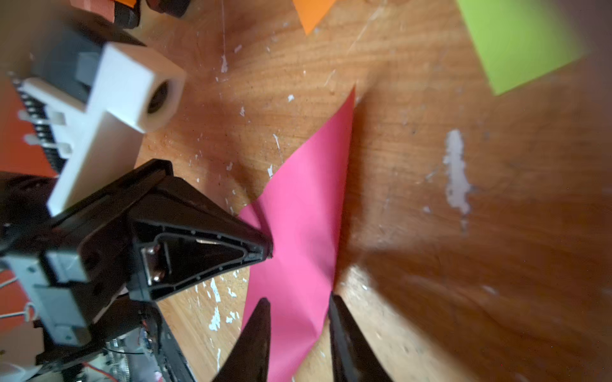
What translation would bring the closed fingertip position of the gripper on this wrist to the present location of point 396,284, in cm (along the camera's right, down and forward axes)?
(4.3, -1.0, 0.0)

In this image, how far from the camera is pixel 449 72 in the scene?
0.08 meters

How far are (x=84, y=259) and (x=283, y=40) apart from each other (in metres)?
0.14

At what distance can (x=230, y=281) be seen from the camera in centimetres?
19.5

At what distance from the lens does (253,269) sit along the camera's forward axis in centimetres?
16.3

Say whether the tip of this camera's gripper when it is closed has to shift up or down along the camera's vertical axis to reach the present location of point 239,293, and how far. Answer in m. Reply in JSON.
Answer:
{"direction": "down", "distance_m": 0.035}

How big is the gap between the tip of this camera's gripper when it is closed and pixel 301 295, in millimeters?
39

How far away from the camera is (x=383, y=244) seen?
98 mm

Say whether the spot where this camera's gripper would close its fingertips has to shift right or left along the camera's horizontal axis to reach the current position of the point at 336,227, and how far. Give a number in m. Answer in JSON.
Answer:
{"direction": "right", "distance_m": 0.018}

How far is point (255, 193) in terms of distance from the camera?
0.523 ft

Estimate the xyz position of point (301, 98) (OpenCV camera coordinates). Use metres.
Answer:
(0.001, -0.047, 0.122)

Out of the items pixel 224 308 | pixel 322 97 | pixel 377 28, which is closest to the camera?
pixel 377 28

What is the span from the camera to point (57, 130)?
106mm

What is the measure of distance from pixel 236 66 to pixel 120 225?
0.12 metres

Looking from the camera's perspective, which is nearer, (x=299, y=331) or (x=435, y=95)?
(x=435, y=95)

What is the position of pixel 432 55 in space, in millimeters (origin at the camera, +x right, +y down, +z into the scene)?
(49, -45, 79)

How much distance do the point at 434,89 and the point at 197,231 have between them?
0.439 feet

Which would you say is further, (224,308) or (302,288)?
(224,308)

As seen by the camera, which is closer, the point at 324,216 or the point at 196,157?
the point at 324,216

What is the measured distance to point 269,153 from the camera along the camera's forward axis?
0.475 feet

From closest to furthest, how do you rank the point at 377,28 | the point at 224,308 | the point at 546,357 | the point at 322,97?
the point at 546,357 < the point at 377,28 < the point at 322,97 < the point at 224,308

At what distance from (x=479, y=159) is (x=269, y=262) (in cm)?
12.8

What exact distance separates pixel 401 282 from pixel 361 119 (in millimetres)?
70

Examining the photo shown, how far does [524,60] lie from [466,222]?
49 millimetres

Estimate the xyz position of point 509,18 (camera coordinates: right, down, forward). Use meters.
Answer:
(0.065, -0.048, 0.065)

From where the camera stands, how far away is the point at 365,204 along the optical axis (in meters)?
0.10

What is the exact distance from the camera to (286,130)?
0.434 feet
